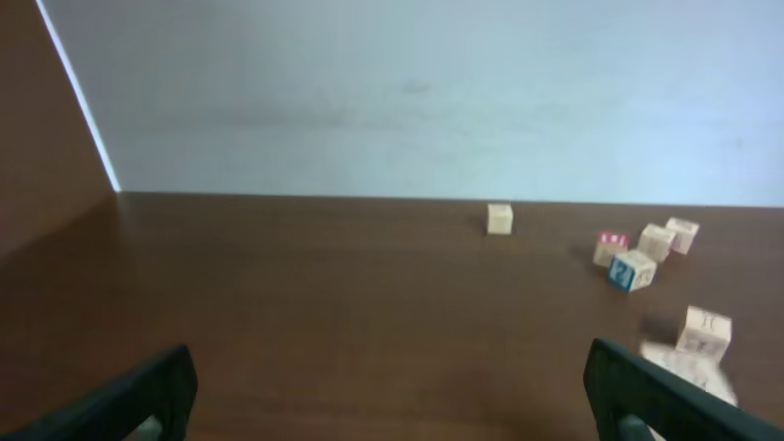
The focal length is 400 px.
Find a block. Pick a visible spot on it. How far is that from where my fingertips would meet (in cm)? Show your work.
Where the fingertips would meet: at (389, 362), depth ≈ 9.5 cm
Block: at (632, 267), depth ≈ 41.2 cm
Ahead = object depth − fingertip depth = 41.2 − 9.5 = 31.7 cm
Right of the fingertips ≈ 25.0 cm
Down from the fingertips ≈ 1.4 cm
Distance = √(ahead² + right² + down²) = √(31.7² + 25.0² + 1.4²) = 40.4 cm
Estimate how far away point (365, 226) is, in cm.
56.3
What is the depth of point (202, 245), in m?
0.526
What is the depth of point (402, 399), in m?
0.310
